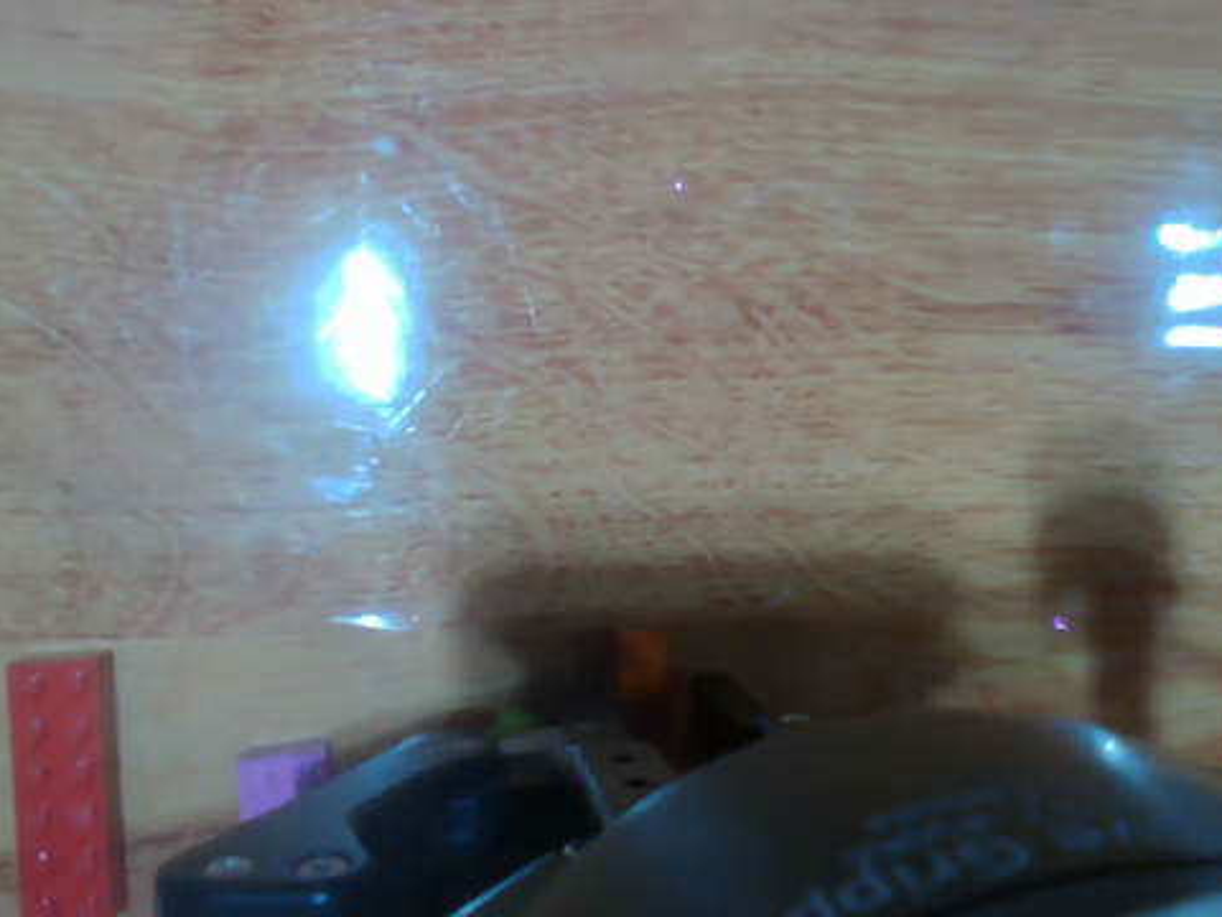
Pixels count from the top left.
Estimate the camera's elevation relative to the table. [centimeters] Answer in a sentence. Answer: The camera is 22 cm above the table.
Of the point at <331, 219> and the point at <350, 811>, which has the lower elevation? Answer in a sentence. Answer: Of the point at <331, 219> and the point at <350, 811>, the point at <331, 219> is lower.
